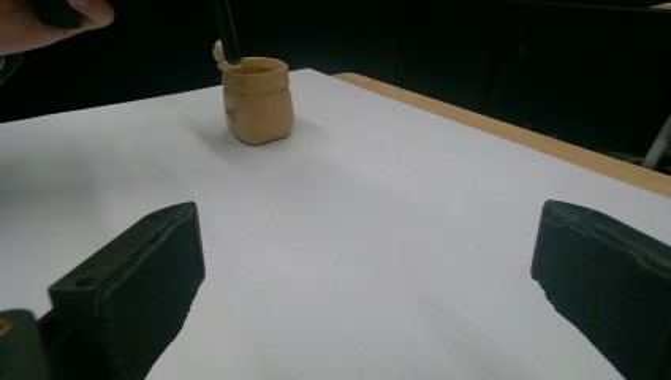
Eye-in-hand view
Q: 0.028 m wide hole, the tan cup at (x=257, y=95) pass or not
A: no
